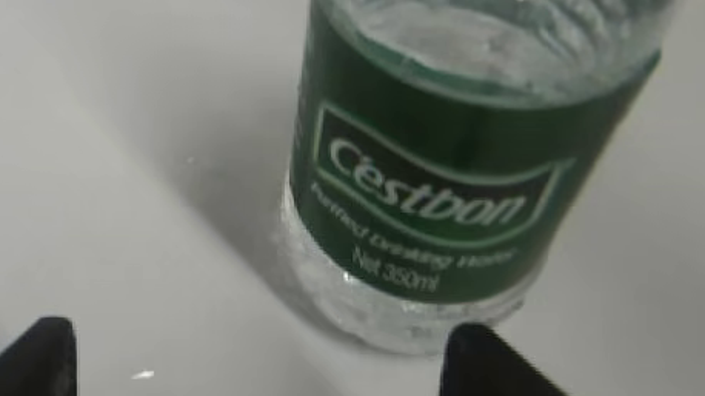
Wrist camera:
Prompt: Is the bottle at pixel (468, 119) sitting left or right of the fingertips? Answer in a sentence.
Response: The bottle at pixel (468, 119) is positioned to the gripper's right.

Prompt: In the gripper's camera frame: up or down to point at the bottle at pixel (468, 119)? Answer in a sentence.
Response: Judging by the wrist camera, the tool tip reaches alignment with the bottle at pixel (468, 119) by moving up.

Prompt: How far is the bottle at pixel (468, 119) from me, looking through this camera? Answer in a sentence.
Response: Looking through the camera, the bottle at pixel (468, 119) is about 0.110 metres away.

